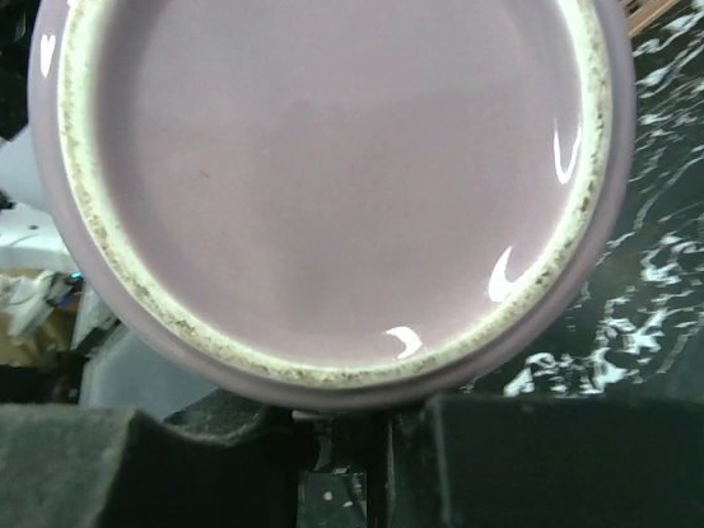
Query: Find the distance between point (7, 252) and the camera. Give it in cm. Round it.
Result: About 62 cm.
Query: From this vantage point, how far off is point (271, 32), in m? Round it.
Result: About 0.08 m.
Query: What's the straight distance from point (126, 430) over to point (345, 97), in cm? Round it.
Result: About 6 cm.
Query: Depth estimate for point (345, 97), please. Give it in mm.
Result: About 79 mm.
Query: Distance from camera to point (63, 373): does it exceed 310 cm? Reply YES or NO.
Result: NO.
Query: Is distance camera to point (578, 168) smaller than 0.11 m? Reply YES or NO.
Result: YES.
